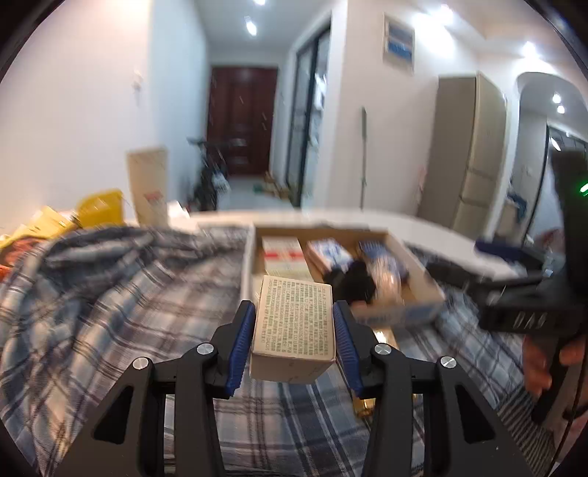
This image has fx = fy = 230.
pixel (267,60) distance from viewpoint: 291.9 centimeters
the small beige printed cardboard box at (294,327)/the plaid cloth at (110,312) farther from lens: the plaid cloth
measured depth of pixel (443,323): 22.7 centimeters
pixel (427,157) camera range: 161.2 centimeters
sensor-to-pixel (396,388) distance: 5.2 centimeters
pixel (426,82) depth from viewpoint: 125.5 centimeters
pixel (194,342) z distance from camera: 19.2 centimeters
